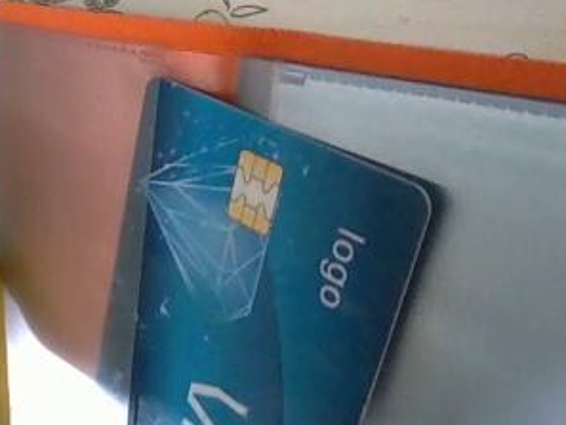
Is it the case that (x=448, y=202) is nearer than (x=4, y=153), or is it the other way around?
(x=448, y=202)

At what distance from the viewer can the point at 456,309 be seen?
105mm

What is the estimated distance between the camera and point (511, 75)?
0.327 ft

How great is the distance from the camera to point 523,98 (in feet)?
0.32

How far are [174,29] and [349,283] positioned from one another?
5.5 cm

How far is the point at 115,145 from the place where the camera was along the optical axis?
0.14m

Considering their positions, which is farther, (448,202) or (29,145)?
(29,145)

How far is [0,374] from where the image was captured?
146mm

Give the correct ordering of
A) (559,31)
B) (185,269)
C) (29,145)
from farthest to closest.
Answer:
(29,145)
(185,269)
(559,31)

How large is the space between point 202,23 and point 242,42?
0.034 ft

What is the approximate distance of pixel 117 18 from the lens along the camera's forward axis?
0.14 m

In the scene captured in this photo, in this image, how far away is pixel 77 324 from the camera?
0.500ft

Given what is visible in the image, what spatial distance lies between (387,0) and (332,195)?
29 millimetres

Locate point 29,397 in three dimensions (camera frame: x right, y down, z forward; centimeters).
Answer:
(-6.0, 4.3, 17.1)

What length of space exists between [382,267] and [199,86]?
4.4cm

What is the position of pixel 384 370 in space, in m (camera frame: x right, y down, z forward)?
(0.015, 0.023, 0.110)

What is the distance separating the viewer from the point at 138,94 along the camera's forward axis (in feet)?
0.43

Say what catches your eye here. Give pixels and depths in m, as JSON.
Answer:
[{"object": "blue card", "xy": [271, 271], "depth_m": 0.117}]
